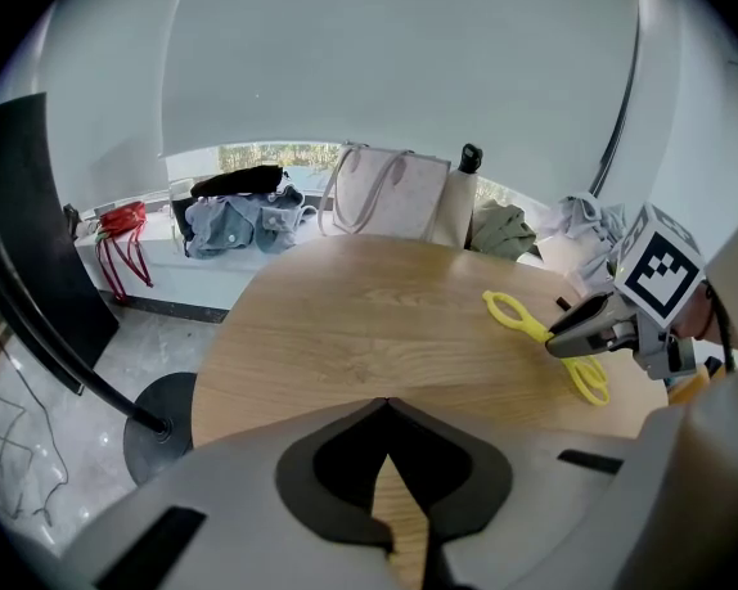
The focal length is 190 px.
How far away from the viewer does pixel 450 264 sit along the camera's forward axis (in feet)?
1.155

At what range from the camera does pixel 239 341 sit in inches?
6.58

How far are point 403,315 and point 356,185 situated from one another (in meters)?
0.391

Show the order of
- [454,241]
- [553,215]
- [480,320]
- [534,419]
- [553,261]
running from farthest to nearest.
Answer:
[553,261]
[553,215]
[454,241]
[480,320]
[534,419]

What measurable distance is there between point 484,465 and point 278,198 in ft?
1.978

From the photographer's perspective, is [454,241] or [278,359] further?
[454,241]

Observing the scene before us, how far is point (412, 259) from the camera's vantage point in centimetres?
34.4

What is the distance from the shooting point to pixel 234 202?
420mm

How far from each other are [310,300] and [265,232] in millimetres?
307

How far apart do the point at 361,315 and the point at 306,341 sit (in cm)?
6.7

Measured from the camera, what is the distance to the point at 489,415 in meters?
0.135

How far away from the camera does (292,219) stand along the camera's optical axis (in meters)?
0.481

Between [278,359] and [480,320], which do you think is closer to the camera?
[278,359]

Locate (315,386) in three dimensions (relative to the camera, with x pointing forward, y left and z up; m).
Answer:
(0.146, 0.044, -0.073)

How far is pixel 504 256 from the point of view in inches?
17.01

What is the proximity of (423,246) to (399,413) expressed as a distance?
370 mm

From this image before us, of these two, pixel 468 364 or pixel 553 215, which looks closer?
pixel 468 364

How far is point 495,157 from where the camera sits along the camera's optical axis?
0.511 m

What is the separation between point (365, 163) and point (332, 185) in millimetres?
109

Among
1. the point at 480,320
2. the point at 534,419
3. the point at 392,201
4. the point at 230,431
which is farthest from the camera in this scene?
the point at 392,201

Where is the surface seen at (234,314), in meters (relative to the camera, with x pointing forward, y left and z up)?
(0.191, 0.147, -0.020)

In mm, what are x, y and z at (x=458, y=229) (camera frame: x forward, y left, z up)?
(425, -211, 159)

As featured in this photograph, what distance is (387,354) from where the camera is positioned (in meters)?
0.179
